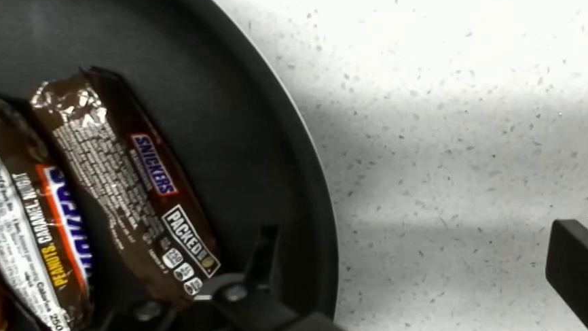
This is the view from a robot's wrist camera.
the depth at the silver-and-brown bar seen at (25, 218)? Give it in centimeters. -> I'd say 23.1 cm.
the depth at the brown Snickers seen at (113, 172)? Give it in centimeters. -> I'd say 21.1 cm.
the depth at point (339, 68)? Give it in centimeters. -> I'd say 22.8 cm.
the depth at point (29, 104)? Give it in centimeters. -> I'd say 23.2 cm.
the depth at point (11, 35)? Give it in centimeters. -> I'd say 22.3 cm.
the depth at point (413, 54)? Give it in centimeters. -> I'd say 22.6 cm.
